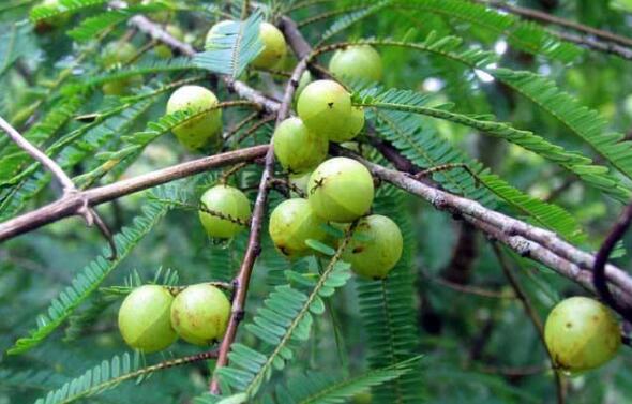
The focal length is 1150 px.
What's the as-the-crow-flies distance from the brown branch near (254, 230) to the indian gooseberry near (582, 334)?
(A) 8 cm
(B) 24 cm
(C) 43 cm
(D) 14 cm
D

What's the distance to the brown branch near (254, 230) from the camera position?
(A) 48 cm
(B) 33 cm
A

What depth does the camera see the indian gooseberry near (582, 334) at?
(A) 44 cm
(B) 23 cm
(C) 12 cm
A

